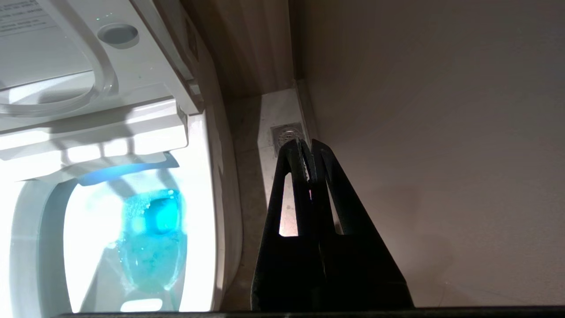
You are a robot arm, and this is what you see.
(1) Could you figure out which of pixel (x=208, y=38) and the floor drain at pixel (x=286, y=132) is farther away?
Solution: the floor drain at pixel (x=286, y=132)
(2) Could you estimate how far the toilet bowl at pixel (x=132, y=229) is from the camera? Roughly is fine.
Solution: roughly 64 cm
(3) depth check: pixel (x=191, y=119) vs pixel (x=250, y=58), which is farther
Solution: pixel (x=250, y=58)
